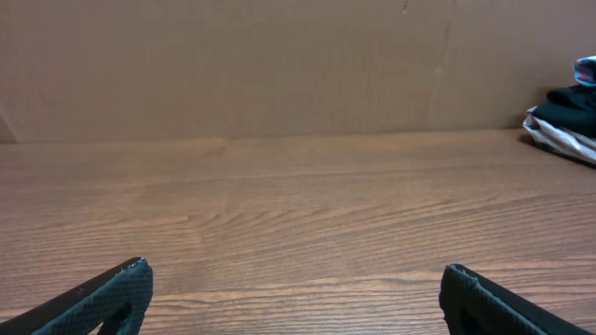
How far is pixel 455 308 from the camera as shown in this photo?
0.286ft

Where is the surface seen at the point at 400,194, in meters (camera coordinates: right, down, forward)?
(0.150, 0.038, 0.447)

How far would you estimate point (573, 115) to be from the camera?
0.538 metres

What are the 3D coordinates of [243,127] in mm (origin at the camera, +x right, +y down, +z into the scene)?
(-110, -80, 601)

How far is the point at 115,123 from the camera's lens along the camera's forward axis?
1.837 ft

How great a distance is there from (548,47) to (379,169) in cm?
46.3

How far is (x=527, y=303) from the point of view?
0.068 meters

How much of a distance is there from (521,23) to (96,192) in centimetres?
79.5

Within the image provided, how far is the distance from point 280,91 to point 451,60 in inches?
13.42

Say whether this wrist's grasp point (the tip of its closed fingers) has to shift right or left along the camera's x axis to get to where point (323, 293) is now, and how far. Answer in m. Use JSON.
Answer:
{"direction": "right", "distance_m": 0.025}

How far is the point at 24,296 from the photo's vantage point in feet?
0.917

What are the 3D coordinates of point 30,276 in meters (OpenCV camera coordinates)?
(-0.268, 0.108, 0.299)

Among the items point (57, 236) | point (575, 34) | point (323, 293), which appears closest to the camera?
point (323, 293)

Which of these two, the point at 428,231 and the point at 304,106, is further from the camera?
the point at 304,106

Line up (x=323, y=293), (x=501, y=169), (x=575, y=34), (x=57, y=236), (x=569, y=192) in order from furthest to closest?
(x=575, y=34), (x=501, y=169), (x=569, y=192), (x=57, y=236), (x=323, y=293)

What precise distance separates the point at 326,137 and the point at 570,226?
402 millimetres

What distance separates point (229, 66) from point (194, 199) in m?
0.249

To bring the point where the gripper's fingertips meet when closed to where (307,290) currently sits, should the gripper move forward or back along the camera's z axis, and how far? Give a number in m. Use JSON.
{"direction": "forward", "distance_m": 0.199}

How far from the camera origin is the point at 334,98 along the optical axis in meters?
0.593

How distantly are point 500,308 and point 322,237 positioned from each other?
11.66 inches

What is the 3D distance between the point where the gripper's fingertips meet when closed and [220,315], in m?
0.210

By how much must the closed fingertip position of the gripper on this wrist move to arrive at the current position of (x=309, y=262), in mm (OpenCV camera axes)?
(12, 68, 230)

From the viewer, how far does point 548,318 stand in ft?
0.203

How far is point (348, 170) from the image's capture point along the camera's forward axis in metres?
0.502

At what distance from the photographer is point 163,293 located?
28.7 centimetres

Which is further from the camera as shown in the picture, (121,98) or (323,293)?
(121,98)
